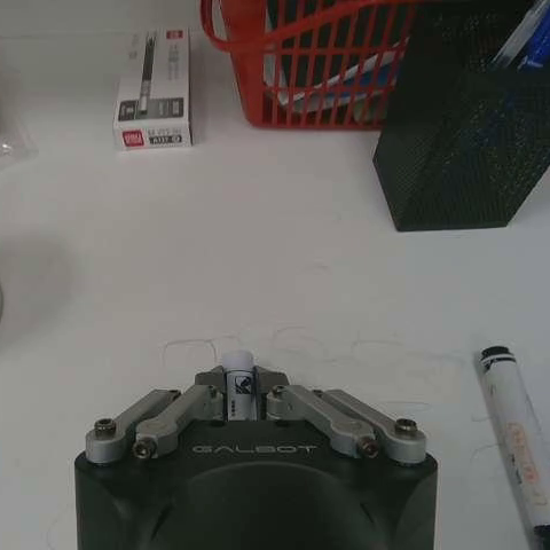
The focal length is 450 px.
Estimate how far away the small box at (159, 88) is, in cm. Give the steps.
Real span ≈ 5.7 cm
Opposite edges: (118, 90), (189, 87)
Apparent span = √((189 − 118)² + (90 − 87)²) = 71 px
Distance from the camera = focal length × real span ÷ apparent span = 450 × 5.7 ÷ 71 = 36.1 cm
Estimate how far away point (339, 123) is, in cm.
34.4
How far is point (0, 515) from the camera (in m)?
0.205
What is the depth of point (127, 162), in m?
0.339
